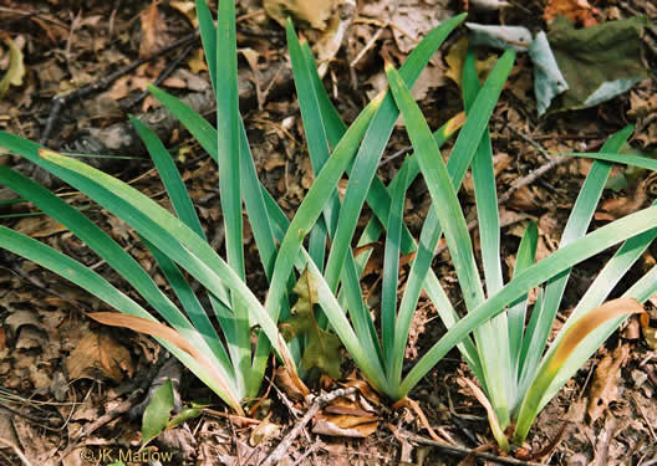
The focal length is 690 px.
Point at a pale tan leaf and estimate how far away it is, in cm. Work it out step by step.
Location: (100, 358)
Edge pixels: (66, 358), (131, 360)
Span in the image = √((131 − 66)² + (360 − 358)²) = 65 px
Actual span ≈ 4.7 cm
Depth = focal length × actual span ÷ span in the image = 690 × 4.7 ÷ 65 = 49.9 cm
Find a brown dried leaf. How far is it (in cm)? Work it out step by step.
Location: (171, 339)
Edge pixels: (93, 312), (243, 411)
Span in the image = √((243 − 93)² + (411 − 312)²) = 180 px
Actual span ≈ 11.1 cm
Depth = focal length × actual span ÷ span in the image = 690 × 11.1 ÷ 180 = 42.5 cm
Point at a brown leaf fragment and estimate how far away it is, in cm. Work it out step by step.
Location: (606, 382)
Edge pixels: (591, 423), (622, 344)
Span in the image = √((622 − 591)² + (423 − 344)²) = 85 px
Actual span ≈ 5.9 cm
Depth = focal length × actual span ÷ span in the image = 690 × 5.9 ÷ 85 = 47.9 cm
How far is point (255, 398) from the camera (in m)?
0.471
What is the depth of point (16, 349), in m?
0.500
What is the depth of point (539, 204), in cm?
55.9
